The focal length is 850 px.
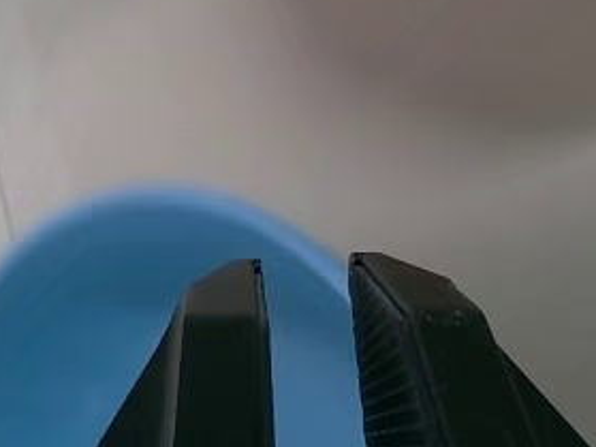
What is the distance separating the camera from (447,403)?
0.069 metres

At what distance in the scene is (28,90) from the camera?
261 mm

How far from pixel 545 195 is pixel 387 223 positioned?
0.113 feet

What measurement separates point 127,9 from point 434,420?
197 millimetres

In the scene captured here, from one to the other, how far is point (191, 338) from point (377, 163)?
4.83 inches

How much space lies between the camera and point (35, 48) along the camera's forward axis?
26.0 centimetres

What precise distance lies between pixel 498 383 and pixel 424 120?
0.394ft

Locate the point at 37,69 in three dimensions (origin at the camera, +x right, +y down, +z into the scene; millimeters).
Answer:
(-82, -49, 259)

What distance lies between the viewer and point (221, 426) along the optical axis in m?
0.066

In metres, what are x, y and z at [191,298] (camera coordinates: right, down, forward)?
(-0.010, 0.007, 0.082)

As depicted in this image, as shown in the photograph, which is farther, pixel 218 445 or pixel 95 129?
pixel 95 129

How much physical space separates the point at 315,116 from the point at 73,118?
0.086 meters

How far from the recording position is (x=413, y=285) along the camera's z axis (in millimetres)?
85

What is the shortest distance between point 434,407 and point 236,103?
15.5cm

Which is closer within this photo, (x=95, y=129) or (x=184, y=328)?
(x=184, y=328)

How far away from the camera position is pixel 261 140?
0.687ft

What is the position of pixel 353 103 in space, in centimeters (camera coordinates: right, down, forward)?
(1.3, -2.8, 19.6)

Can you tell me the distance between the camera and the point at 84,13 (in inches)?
9.79

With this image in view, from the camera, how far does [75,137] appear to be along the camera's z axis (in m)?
0.248

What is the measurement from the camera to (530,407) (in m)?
0.072
